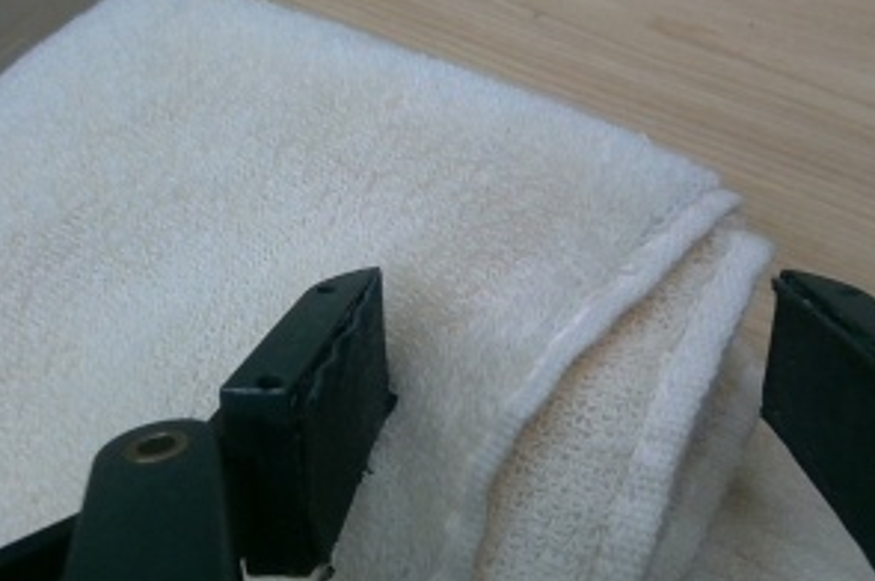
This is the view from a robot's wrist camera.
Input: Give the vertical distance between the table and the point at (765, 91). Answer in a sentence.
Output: Relative to the table, the height of the point at (765, 91) is 0.0 cm.
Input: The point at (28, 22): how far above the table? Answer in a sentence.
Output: Relative to the table, the height of the point at (28, 22) is 1.7 cm.
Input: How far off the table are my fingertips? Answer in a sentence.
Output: The tool tip's height over the table is 3.2 cm.
